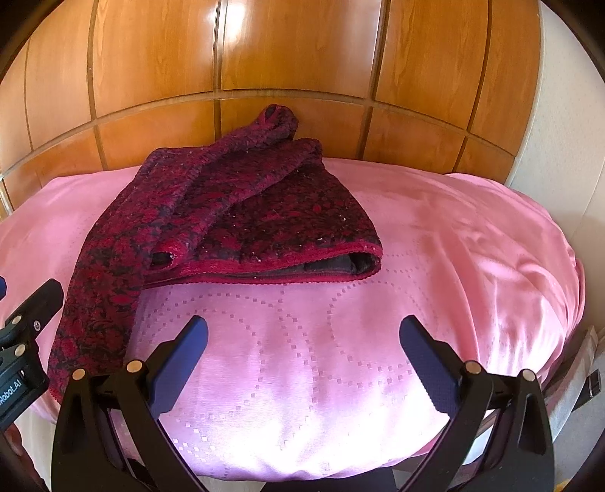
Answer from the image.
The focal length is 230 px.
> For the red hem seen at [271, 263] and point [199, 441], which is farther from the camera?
The red hem seen at [271, 263].
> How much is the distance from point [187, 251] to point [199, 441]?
184 millimetres.
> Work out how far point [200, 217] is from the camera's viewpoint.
250 millimetres.
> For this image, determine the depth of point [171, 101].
495 millimetres.
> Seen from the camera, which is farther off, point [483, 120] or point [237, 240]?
Point [483, 120].
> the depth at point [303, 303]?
229 millimetres.
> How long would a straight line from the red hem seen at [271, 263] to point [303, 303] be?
51 millimetres.
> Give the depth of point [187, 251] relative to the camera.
221 millimetres.
